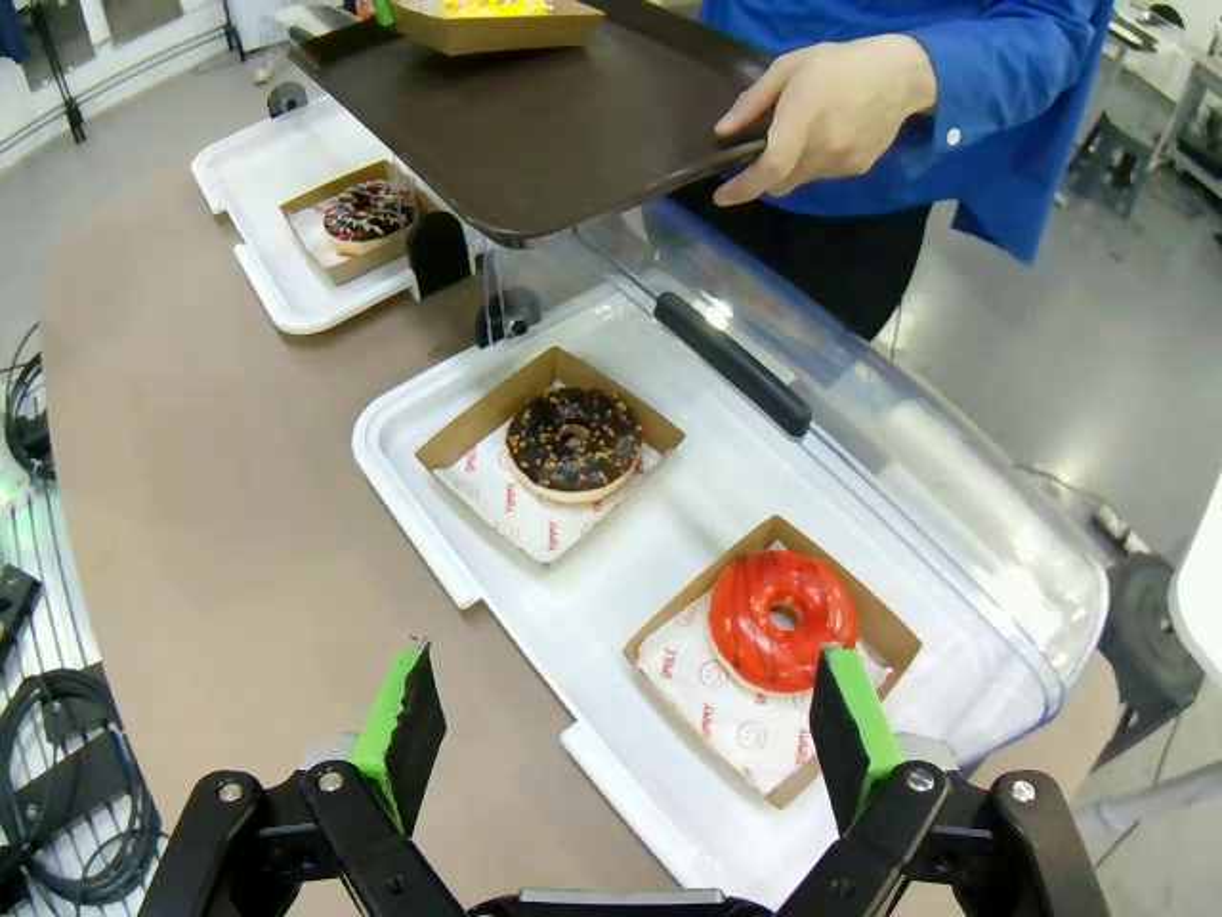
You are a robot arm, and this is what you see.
Operator: If the image were flipped left-to-right, on which side of the red-glazed donut at <774, 658> would the chocolate donut at <575, 440> be, right or left?
Robot: Right
Operator: From the camera's view, which side of the chocolate donut at <575, 440> should you push, left or right, to slide it away from the red-glazed donut at <774, 658>?
Robot: Right
